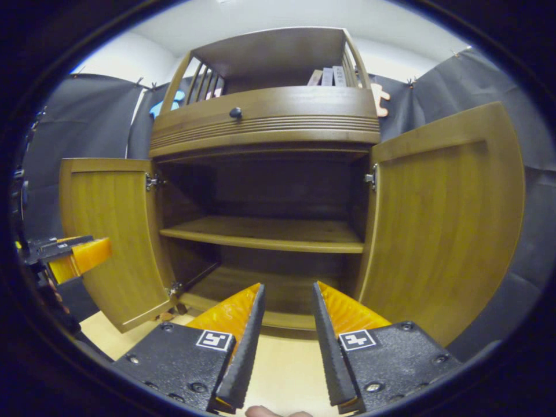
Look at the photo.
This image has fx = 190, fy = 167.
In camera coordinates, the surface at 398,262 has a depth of 21 cm.
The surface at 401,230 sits 21 cm from the camera.
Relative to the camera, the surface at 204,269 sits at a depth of 70 cm.
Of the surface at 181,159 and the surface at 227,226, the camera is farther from the surface at 227,226.
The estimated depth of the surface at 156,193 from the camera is 44 cm.
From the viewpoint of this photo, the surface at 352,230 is 47 cm away.
